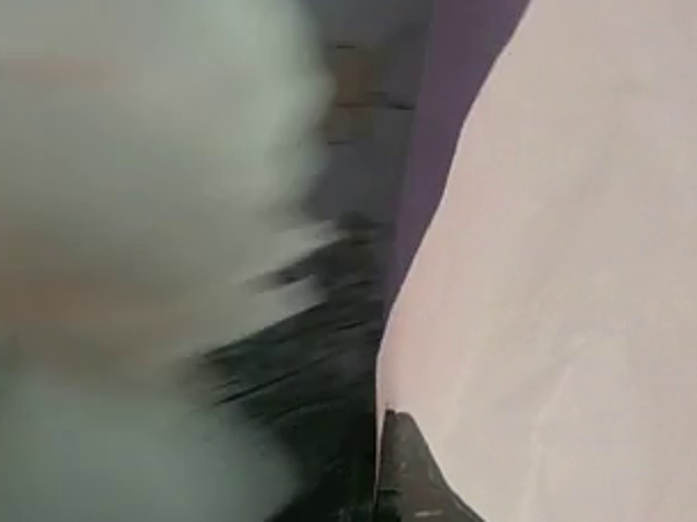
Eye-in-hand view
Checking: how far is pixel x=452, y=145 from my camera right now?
155 mm
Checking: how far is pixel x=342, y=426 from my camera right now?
150 mm
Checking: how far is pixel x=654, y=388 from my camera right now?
211 mm
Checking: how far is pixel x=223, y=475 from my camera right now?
135 mm
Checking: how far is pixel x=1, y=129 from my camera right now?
103 mm
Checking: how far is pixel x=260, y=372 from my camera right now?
136 mm
